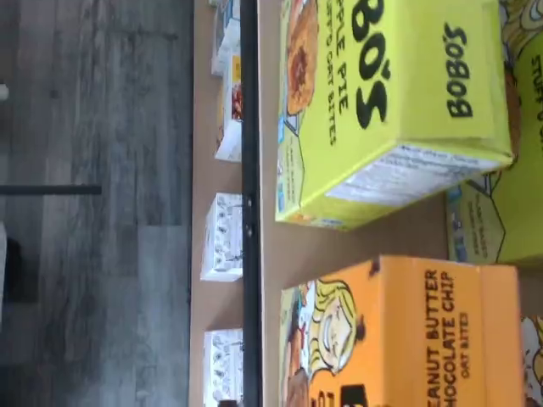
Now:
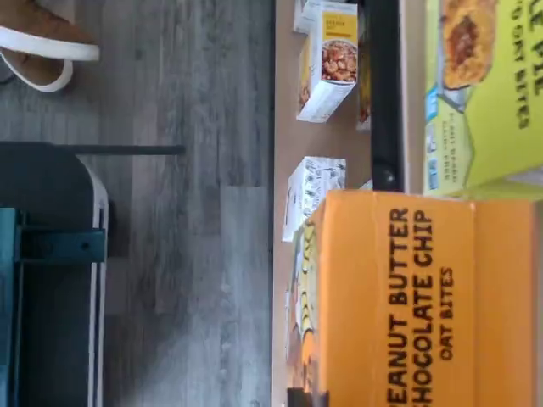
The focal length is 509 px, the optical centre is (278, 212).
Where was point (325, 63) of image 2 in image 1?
[235, 103]
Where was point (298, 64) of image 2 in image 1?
[216, 105]
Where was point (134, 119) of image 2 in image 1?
[47, 159]
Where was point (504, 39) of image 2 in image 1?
[322, 65]
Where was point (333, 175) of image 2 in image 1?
hidden
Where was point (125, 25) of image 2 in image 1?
[41, 65]
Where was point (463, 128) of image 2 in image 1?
[298, 150]
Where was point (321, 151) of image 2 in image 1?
[236, 188]
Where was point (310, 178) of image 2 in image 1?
[222, 214]
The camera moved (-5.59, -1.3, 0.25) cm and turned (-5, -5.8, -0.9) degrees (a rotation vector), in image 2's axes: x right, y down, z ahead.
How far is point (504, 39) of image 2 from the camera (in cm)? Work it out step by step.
Same point in image 1: (322, 65)
Lens distortion: small
Without the rotation = (322, 65) rotated by (5, 5.8, 0.9) degrees = (380, 14)
Parallax in x = 380 − 504 = -124 px
Pixels from centre = 380 − 278 = 102 px
Depth = (focal length × move right − pixels from centre × move ahead) ÷ parallax = (509 × (-5.59) − 102 × 0.25) ÷ (-124) = (-2845.31 − 25.5) ÷ (-124) = -2870.81 ÷ (-124) = 23.2 cm
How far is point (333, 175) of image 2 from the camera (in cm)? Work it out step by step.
Same point in image 1: hidden, so can't triangulate
Depth ≈ 79.4 cm
